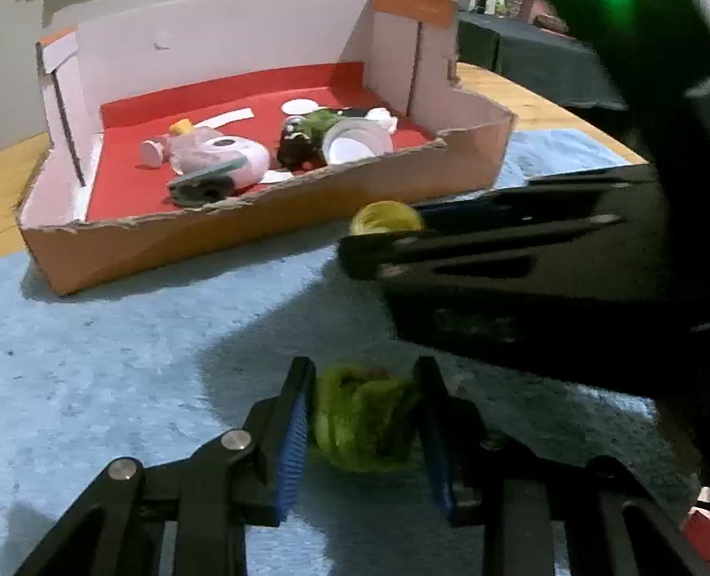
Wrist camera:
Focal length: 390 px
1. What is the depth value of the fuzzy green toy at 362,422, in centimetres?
9.7 centimetres
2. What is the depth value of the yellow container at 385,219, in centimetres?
16.7 centimetres
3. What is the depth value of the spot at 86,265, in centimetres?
14.3 centimetres
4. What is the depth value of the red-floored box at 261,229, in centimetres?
17.6 centimetres
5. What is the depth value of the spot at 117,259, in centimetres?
14.8 centimetres
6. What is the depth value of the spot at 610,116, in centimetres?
110.6 centimetres
